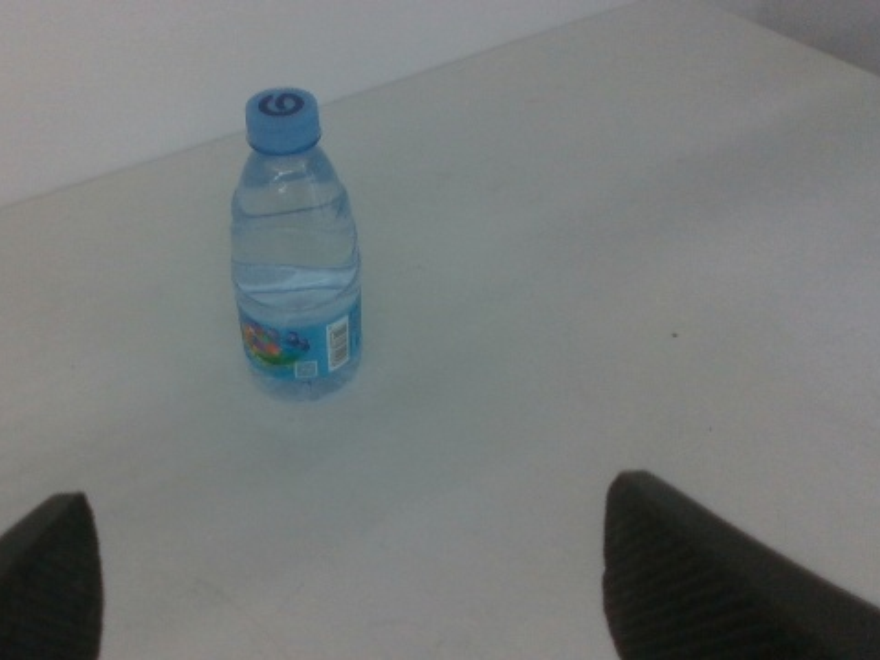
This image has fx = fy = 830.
Should the end effector go left or right so it's aligned with the bottle? left
how far is the bottle in front of gripper along the direction its pointing 27.4 centimetres
